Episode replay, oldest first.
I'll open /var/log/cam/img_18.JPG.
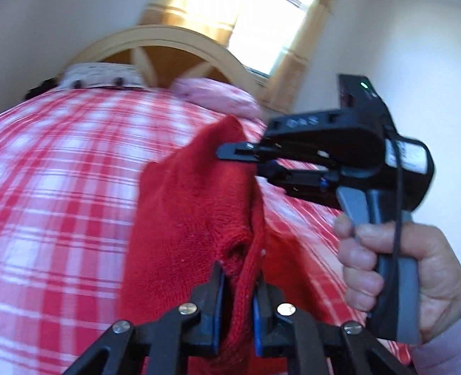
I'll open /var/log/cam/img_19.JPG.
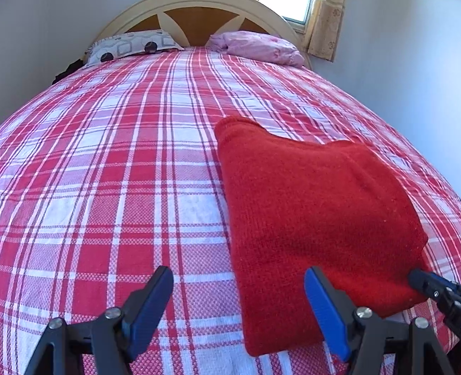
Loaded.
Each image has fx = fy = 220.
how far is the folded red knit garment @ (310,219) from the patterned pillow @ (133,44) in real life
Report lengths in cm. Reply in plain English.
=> I get 139.6cm.
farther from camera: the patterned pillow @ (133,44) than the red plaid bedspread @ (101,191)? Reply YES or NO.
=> YES
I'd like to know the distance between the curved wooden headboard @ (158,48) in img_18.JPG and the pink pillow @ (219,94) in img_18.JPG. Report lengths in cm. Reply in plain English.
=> About 71.0cm, straight-line.
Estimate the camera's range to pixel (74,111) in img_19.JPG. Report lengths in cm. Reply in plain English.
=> Roughly 39.8cm.
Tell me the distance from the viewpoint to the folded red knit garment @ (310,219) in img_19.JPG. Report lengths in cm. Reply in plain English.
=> About 14.9cm.
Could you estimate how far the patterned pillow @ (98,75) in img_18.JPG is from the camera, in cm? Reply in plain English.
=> That's 101.4cm.
